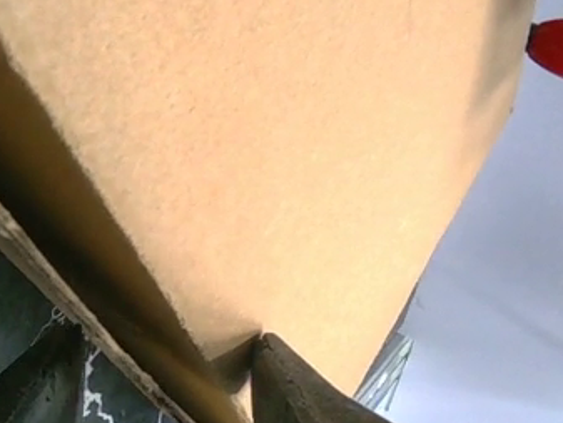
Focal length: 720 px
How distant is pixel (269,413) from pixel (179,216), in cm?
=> about 3.4 centimetres
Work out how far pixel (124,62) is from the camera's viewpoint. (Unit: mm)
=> about 85 millimetres
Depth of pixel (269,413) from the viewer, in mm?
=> about 111 millimetres
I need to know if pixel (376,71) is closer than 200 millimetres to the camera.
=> yes
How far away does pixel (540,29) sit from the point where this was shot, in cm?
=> about 46.5 centimetres
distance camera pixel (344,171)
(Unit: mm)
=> about 161 millimetres
